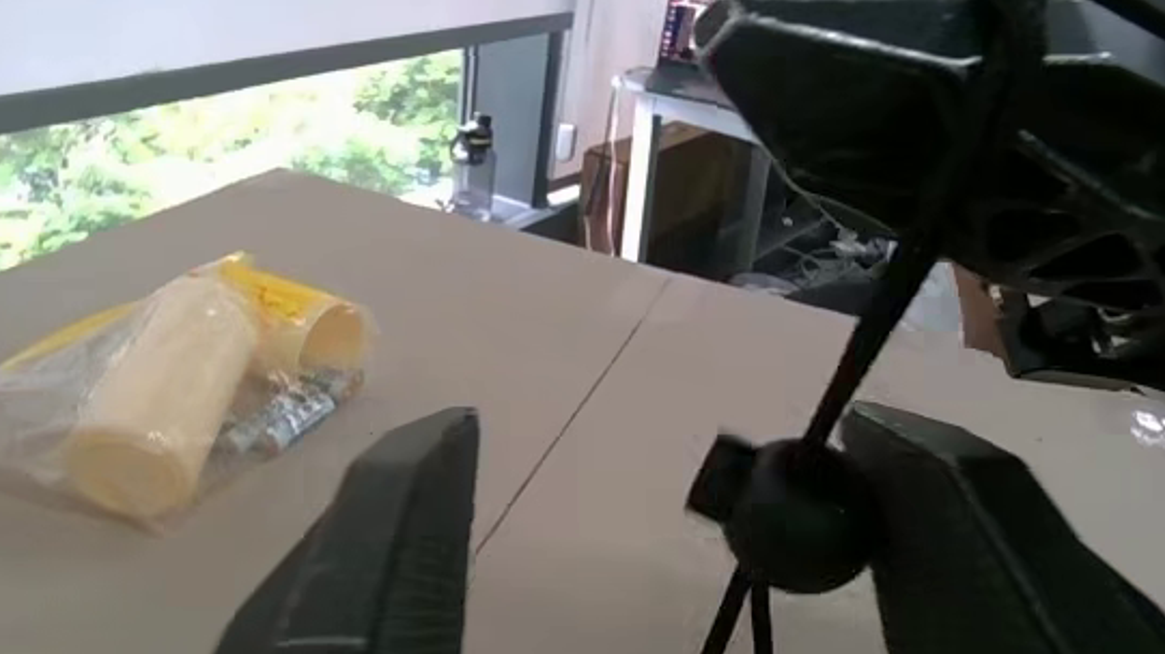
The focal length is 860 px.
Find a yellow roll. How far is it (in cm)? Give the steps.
Pixel: (151, 418)
Endpoints: (107, 368), (221, 421)
Apparent span = √((221 − 107)² + (421 − 368)²) = 126 px
Actual span ≈ 5.3 cm
Distance from the camera = focal length × actual span / apparent span = 860 × 5.3 / 126 = 36.2 cm
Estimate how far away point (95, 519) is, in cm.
37.2
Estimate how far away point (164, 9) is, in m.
0.802
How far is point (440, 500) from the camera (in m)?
0.081
